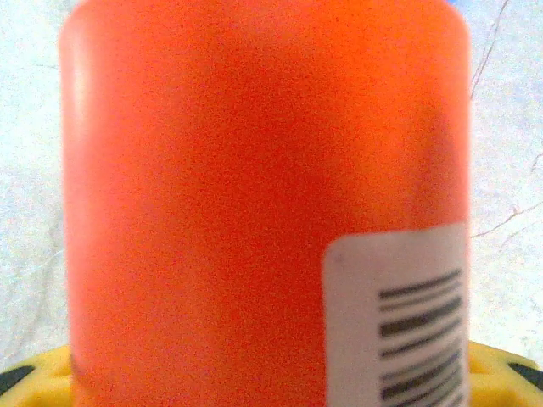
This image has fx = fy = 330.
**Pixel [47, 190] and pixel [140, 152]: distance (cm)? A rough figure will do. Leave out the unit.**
12

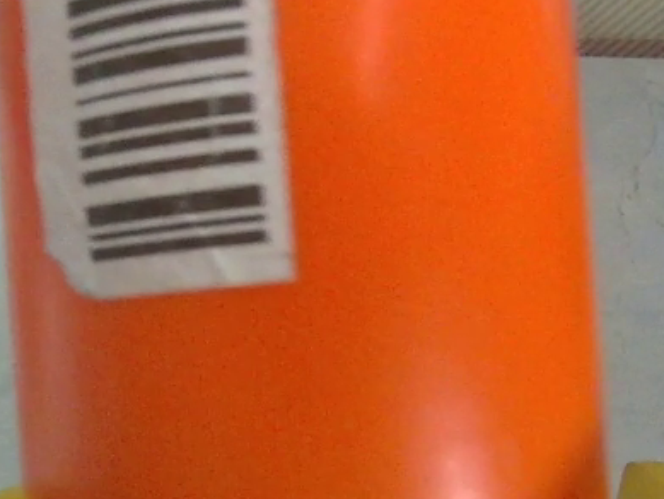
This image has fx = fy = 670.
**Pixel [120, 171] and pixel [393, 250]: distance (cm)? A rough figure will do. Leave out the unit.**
2

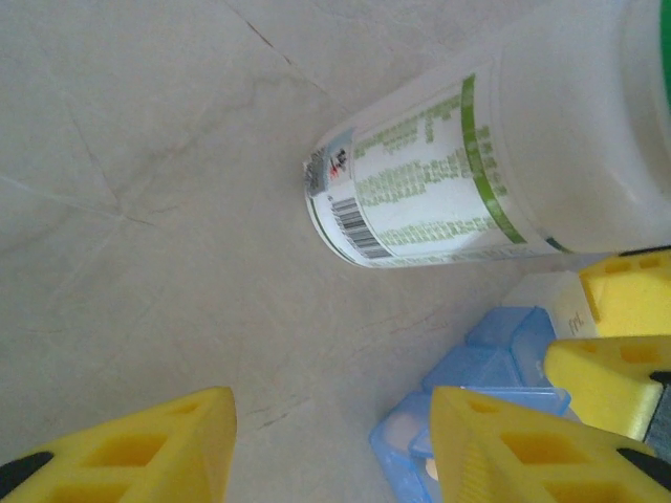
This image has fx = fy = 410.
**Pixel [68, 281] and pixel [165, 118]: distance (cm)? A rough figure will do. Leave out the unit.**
5

